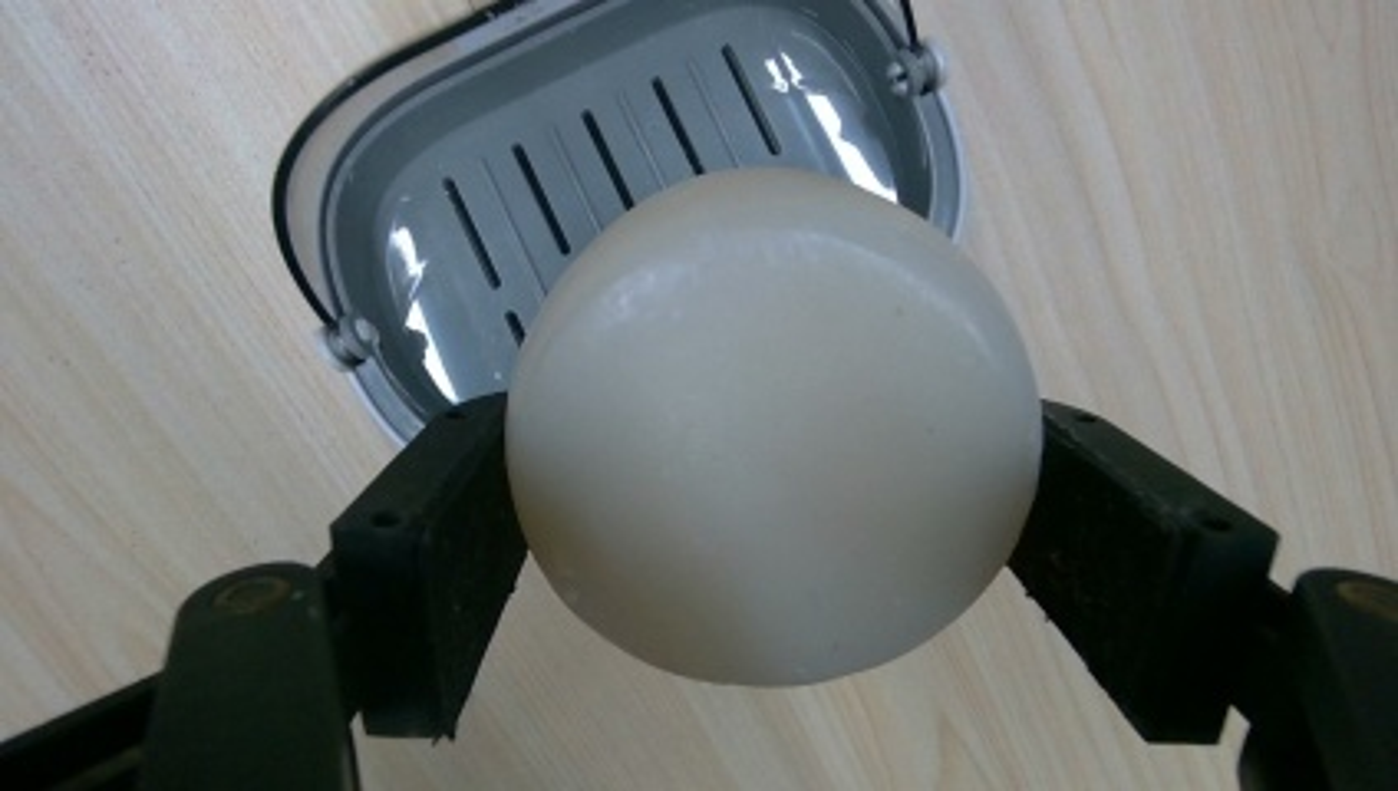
Width-wise, the round cream-white soap bar near (769, 423) comes in at six centimetres.
